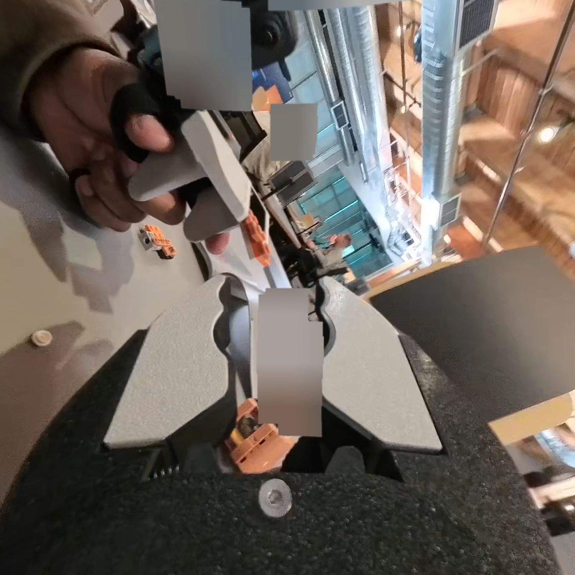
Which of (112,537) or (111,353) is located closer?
(112,537)

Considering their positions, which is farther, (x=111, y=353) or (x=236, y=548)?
(x=111, y=353)

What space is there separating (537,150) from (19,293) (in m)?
4.639

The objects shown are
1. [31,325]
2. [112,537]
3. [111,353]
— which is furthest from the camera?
[111,353]

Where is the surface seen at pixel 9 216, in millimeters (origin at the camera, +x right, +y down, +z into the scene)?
(-160, -40, 158)

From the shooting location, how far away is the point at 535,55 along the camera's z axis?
2.468 metres

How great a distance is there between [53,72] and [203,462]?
24.4 cm

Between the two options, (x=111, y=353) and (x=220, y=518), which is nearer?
(x=220, y=518)

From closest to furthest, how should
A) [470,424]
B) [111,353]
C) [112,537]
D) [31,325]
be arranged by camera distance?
[112,537] < [470,424] < [31,325] < [111,353]

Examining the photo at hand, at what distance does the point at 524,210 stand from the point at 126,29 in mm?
5136

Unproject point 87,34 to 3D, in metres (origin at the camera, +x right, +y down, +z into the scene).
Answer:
(-0.128, -0.159, 0.182)

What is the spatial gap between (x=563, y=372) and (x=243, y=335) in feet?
1.853

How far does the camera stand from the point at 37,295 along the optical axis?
5.88 inches

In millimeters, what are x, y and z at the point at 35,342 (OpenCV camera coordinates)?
(-124, 28, 134)

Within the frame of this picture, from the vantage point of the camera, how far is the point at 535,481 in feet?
14.405

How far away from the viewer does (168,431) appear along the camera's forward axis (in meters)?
0.061

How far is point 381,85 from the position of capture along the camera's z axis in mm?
5038

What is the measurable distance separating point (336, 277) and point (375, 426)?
4.947 m

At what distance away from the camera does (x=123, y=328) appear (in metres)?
0.193

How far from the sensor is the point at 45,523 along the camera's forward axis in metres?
0.046

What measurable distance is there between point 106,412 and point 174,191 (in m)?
0.177

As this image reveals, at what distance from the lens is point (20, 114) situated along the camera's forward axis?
0.184 meters

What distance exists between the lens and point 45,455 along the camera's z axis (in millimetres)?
55
